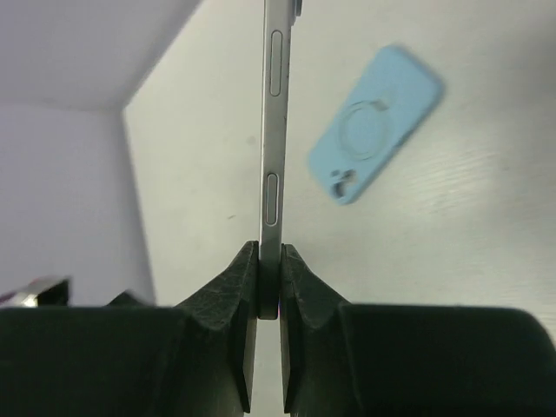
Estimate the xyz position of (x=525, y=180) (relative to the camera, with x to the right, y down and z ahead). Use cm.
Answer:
(18.0, -1.9, 24.4)

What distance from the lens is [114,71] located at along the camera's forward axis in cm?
71.6

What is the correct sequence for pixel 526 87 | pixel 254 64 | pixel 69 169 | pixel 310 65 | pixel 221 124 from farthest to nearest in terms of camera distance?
pixel 69 169 → pixel 221 124 → pixel 254 64 → pixel 310 65 → pixel 526 87

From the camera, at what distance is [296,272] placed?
0.106m

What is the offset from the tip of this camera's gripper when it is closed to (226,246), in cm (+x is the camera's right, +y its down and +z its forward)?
(-7.8, 4.5, 40.7)

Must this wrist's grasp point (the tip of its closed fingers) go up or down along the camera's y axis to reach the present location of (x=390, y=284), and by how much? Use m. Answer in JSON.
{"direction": "down", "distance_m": 0.057}

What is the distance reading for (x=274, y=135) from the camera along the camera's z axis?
0.361 feet

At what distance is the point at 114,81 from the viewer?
75.4 centimetres

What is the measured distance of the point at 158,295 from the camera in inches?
31.37

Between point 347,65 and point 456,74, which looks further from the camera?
point 347,65

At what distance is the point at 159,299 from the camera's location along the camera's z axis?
0.798 m

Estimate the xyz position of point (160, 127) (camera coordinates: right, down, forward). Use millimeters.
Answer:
(-240, -165, 705)

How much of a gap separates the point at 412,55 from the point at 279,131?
248mm

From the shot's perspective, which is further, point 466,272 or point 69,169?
point 69,169

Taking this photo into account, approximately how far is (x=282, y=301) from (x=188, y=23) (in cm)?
60.2

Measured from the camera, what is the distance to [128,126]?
84.6cm

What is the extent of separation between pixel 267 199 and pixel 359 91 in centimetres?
26.7

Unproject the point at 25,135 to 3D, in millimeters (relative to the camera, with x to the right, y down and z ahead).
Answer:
(-566, -161, 764)

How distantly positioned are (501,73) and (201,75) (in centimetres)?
44.3

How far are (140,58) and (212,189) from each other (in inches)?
13.54

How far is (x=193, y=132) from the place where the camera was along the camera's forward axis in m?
0.603

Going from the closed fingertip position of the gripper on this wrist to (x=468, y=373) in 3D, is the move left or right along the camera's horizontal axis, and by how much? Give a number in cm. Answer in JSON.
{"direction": "right", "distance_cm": 2.0}

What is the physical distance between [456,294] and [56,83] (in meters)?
0.821

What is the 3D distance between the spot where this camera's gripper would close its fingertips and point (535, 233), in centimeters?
21.1

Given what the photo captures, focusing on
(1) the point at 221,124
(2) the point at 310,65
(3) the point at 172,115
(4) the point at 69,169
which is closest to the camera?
(2) the point at 310,65

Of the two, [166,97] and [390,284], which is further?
[166,97]

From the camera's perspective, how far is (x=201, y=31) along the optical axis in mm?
553
